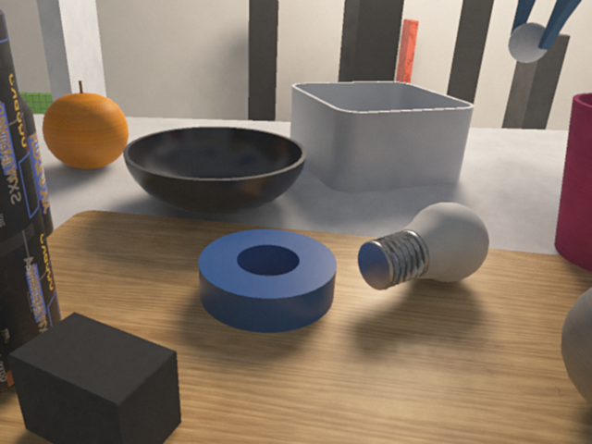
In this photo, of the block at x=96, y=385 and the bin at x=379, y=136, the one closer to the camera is the block.
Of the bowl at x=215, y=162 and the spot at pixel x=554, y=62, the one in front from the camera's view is the bowl at x=215, y=162.
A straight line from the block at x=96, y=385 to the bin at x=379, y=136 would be 28.7cm long.
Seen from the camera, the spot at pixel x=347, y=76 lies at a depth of 227.9cm.
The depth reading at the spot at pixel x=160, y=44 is 333.0cm.
